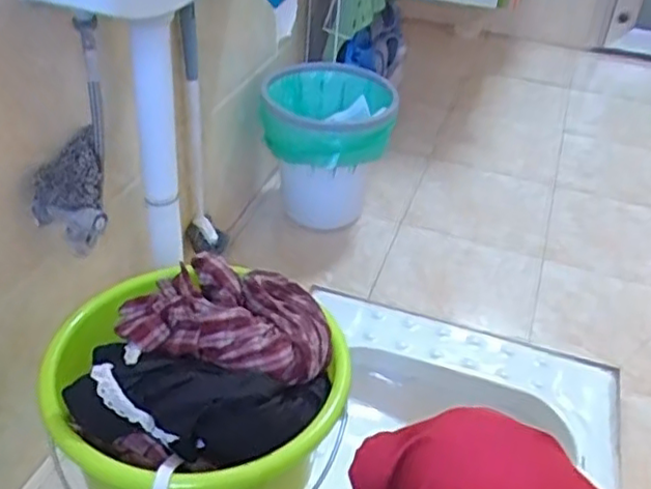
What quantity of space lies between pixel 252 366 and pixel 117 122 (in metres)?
0.395

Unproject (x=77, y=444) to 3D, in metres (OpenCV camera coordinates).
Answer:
(-0.227, 0.183, 0.635)

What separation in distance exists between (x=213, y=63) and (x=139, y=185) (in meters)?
0.339

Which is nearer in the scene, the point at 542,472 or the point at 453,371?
the point at 542,472

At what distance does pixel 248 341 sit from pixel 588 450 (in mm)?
641

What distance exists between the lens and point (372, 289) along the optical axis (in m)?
1.282

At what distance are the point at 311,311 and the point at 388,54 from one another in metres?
1.202

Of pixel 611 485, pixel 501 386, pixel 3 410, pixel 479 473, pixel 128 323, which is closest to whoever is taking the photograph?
pixel 479 473

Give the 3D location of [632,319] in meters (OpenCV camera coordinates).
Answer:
(0.564, 0.138, 1.274)

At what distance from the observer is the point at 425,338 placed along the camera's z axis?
1.203 m

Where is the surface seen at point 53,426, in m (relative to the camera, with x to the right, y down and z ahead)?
(-0.254, 0.170, 0.648)

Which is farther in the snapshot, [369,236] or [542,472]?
[369,236]

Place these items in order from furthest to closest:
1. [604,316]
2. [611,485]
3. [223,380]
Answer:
1. [604,316]
2. [611,485]
3. [223,380]

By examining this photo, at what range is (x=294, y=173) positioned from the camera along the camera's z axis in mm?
1291

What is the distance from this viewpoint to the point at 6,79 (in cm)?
69.0

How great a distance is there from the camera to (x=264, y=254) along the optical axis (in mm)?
1504

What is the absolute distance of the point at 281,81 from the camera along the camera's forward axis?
1262 mm

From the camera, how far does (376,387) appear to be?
1164 mm

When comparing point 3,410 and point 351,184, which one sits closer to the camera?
point 3,410

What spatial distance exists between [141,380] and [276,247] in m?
0.842

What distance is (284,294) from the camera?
770 millimetres

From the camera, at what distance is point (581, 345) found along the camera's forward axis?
4.003 feet

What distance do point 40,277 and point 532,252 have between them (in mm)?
945
